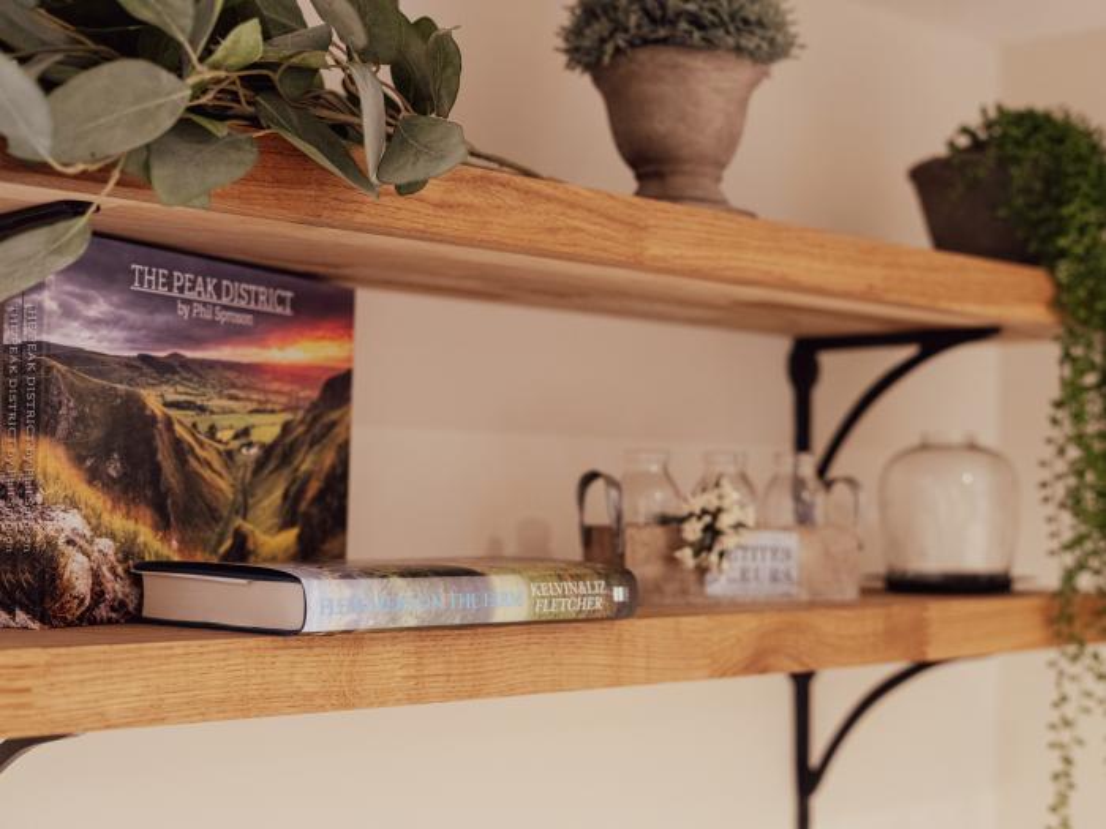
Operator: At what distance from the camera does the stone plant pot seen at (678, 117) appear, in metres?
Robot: around 1.802 m
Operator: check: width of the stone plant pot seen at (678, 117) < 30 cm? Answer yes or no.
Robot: yes
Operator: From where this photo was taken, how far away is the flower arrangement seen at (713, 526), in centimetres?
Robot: around 182.7 cm
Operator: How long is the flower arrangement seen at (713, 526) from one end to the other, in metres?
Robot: around 0.069 m
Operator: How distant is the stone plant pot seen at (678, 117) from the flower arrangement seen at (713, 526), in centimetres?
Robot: around 30.0 cm
